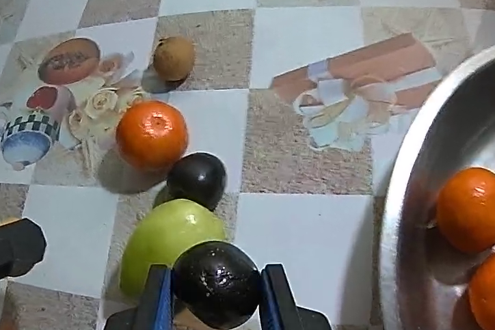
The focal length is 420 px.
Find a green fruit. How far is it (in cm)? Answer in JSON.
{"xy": [177, 225], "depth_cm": 17.4}
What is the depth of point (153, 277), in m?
0.113
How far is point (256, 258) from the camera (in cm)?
19.4
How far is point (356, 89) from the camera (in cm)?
21.4
